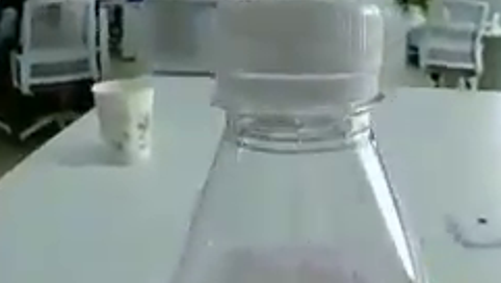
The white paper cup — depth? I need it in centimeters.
44.3 cm.

